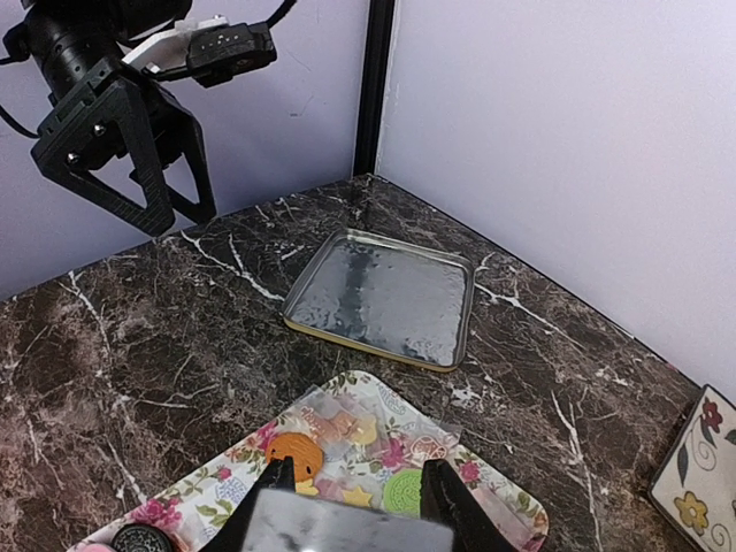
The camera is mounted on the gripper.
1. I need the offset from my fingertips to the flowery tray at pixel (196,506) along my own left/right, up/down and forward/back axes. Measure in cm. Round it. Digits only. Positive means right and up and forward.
[-11, -16, 8]
